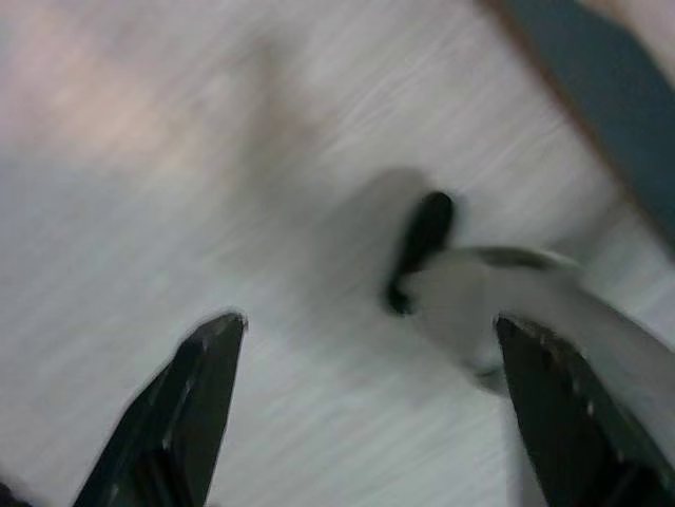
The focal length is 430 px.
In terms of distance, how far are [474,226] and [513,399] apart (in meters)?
0.476

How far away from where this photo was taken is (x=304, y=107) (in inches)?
20.86

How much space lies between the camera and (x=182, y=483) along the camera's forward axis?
71 millimetres

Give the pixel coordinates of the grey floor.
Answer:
[158,191]

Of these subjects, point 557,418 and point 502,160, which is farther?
point 502,160

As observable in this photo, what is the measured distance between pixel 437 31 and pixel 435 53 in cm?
2.4

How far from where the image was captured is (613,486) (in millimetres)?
67

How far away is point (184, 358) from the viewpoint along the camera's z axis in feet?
0.267

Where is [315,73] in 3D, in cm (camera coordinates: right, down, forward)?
(-2.5, -22.0, 52.3)

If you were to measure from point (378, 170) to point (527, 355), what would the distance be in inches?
18.21

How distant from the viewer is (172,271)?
0.570 meters

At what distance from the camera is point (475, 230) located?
0.557m

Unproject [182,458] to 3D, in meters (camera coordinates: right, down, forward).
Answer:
(-0.025, 0.034, 0.070)

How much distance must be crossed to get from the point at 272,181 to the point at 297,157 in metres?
0.044

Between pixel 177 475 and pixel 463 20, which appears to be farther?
pixel 463 20

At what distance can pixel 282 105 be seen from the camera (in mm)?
528

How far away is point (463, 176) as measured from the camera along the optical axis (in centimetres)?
54.5
